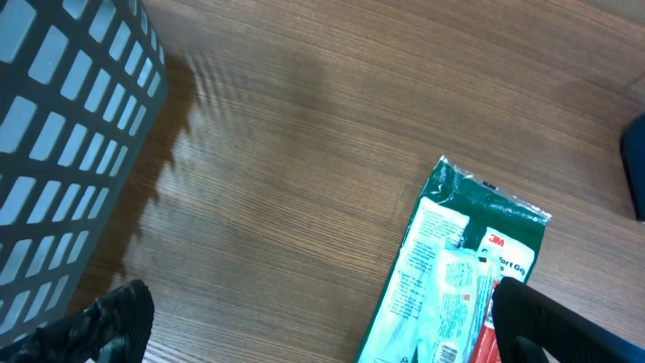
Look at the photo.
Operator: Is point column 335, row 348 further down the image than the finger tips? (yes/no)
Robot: yes
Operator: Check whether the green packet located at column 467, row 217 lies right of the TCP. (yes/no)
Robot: yes
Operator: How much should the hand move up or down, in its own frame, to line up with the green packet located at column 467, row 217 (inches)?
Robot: down 4.0 inches
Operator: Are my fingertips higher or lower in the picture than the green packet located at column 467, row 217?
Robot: lower
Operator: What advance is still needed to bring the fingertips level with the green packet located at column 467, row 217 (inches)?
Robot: 8.1 inches
